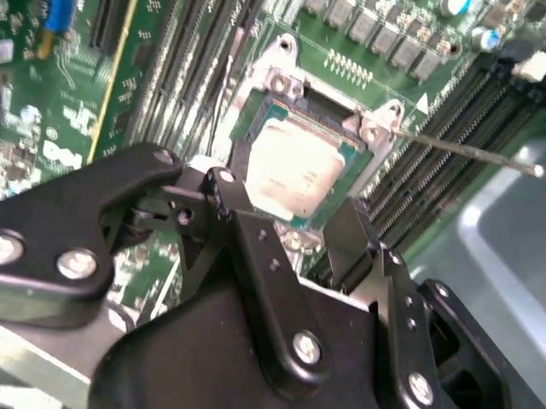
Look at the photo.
How far away does the spot at x=188, y=167 sit from the point where this was shot (inches)? Answer in a sentence.
Answer: Seen from the camera, the spot at x=188, y=167 lies at a depth of 4 inches.
What depth does the camera see the spot at x=500, y=255 at (inches)? Answer in a sentence.
Answer: Looking through the camera, the spot at x=500, y=255 is about 6 inches away.
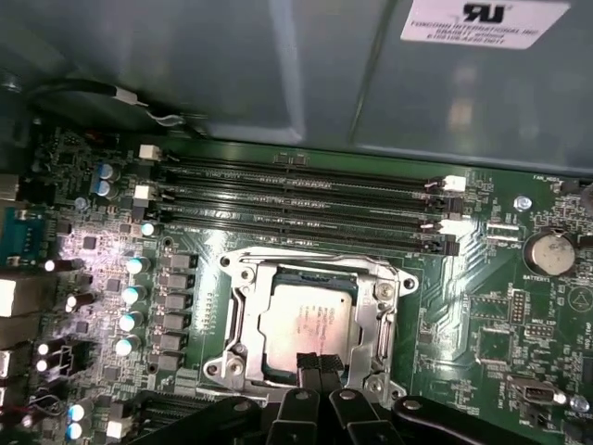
How far away does the spot at x=297, y=266 sit from the point where this was shot (inches)? Answer in a sentence.
Answer: Seen from the camera, the spot at x=297, y=266 lies at a depth of 7 inches.
What depth does the camera see the spot at x=534, y=278 at (inches)? Answer in a sentence.
Answer: Looking through the camera, the spot at x=534, y=278 is about 7 inches away.
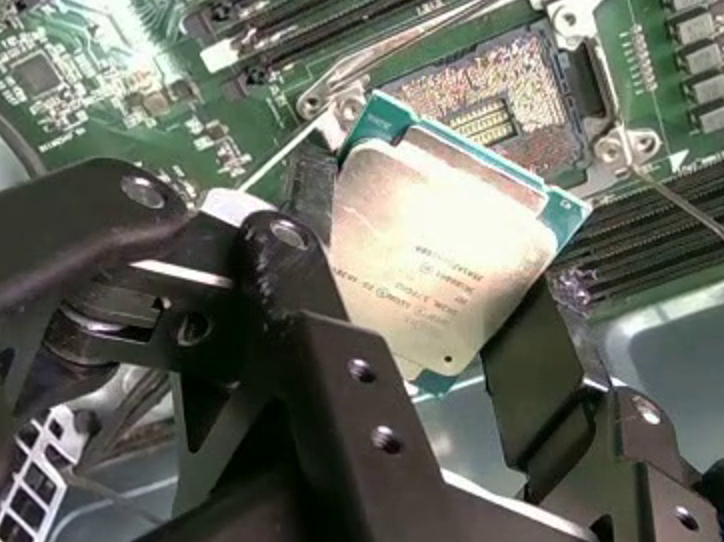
How far away does the spot at x=3, y=293 sit from the point where this was shot (inches)? Answer in a sentence.
Answer: Seen from the camera, the spot at x=3, y=293 lies at a depth of 3 inches.
What depth does the camera see the spot at x=253, y=305 at (inches)? Answer in a sentence.
Answer: Looking through the camera, the spot at x=253, y=305 is about 4 inches away.
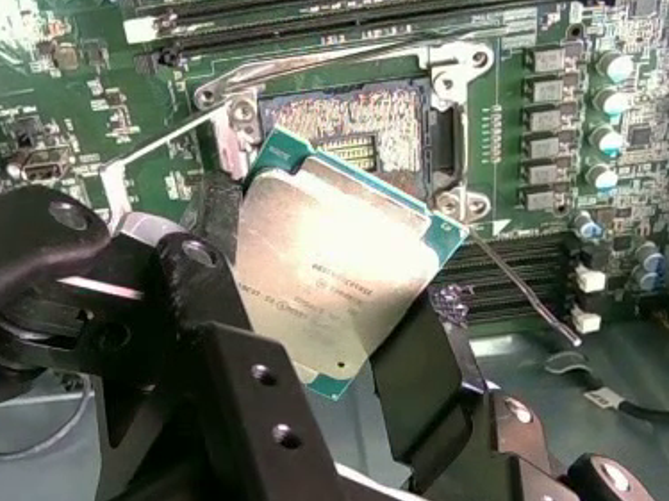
How far away does the spot at x=623, y=459 sit from the point where this was shot (inches)? Answer in a sentence.
Answer: Seen from the camera, the spot at x=623, y=459 lies at a depth of 10 inches.
What depth does the camera see the spot at x=557, y=400 at (inches)? Answer in a sentence.
Answer: Looking through the camera, the spot at x=557, y=400 is about 11 inches away.
